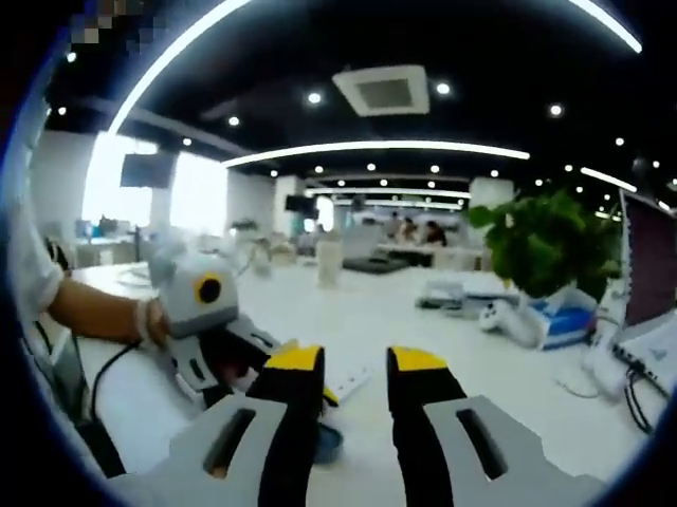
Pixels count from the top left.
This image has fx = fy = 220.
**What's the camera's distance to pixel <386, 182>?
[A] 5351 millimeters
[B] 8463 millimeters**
[A]

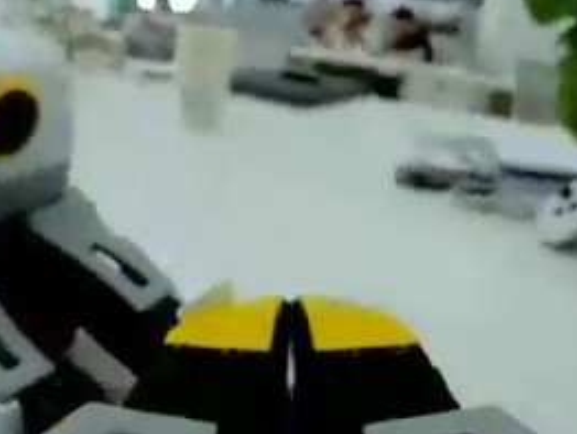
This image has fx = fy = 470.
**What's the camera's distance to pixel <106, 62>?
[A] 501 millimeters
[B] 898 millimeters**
[B]

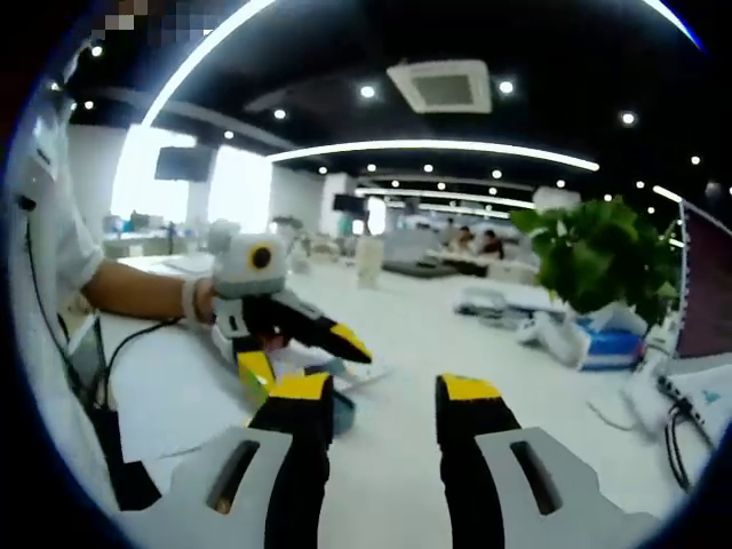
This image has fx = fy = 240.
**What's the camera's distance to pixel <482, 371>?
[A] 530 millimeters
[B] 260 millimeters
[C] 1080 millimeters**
[B]

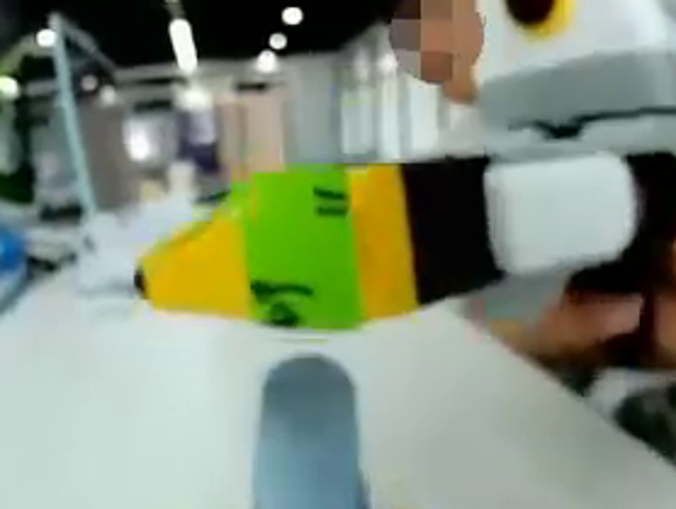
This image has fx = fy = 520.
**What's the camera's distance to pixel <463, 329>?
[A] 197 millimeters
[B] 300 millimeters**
[B]

